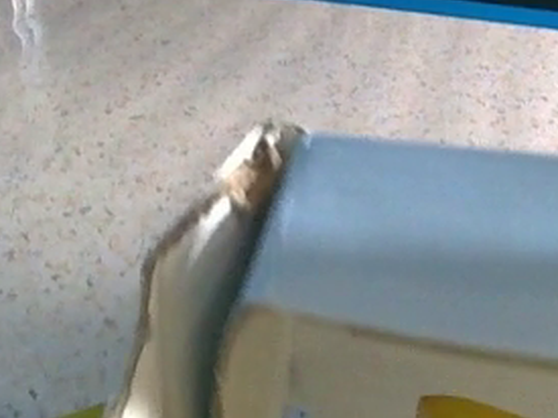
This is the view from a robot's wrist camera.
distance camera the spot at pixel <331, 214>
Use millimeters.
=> 84
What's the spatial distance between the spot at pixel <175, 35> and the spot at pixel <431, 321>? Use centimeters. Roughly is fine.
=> 44
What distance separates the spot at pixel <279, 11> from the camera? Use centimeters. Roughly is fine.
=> 53
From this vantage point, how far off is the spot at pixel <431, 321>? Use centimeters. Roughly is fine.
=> 7
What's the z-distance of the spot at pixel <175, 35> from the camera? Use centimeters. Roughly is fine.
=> 49
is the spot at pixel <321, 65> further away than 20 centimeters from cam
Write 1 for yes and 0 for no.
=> 1
